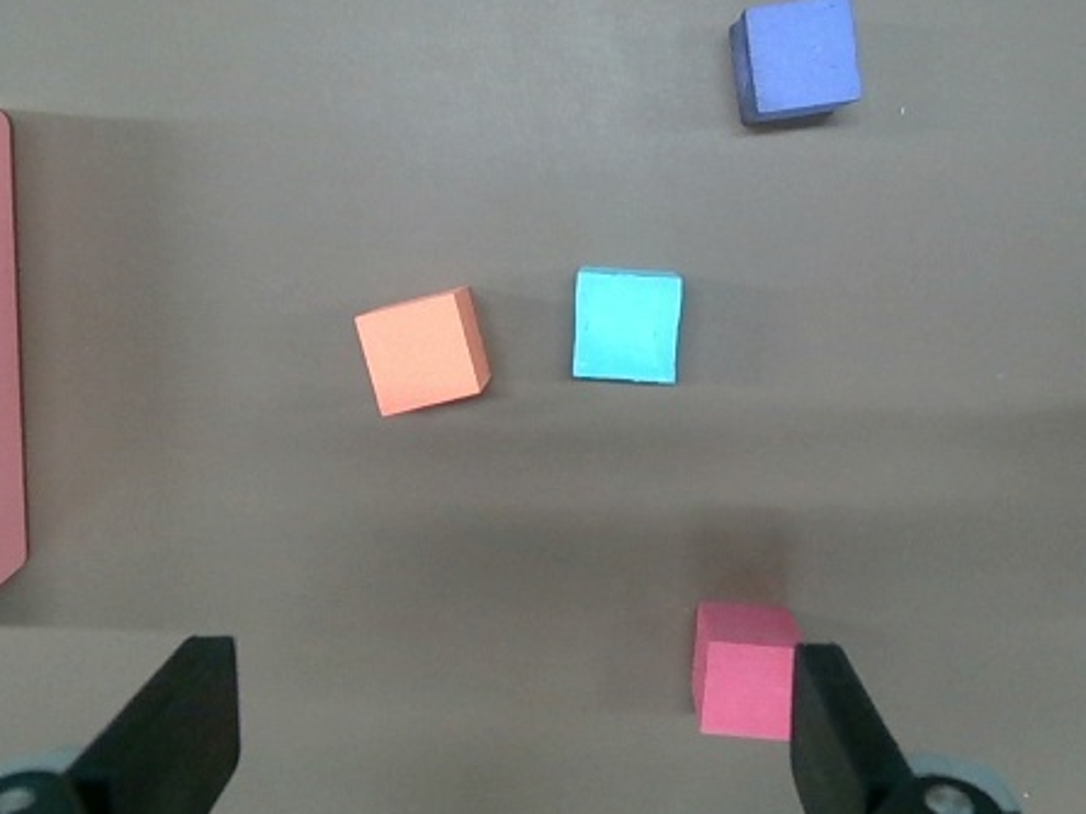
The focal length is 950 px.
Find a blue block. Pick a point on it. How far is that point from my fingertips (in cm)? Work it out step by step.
Where the fingertips would meet: pixel (519, 663), depth ≈ 16.4 cm
Blue block: pixel (628, 309), depth ≈ 53.7 cm
Ahead = object depth - fingertip depth = 53.7 - 16.4 = 37.3 cm
Right of the fingertips ≈ 3.8 cm
Down from the fingertips ≈ -6.1 cm
Total distance = sqrt(ahead^2 + right^2 + down^2) = sqrt(37.3^2 + 3.8^2 + (-6.1)^2) = 38.0 cm
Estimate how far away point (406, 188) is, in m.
0.591
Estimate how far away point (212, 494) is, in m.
0.616
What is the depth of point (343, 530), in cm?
61.6
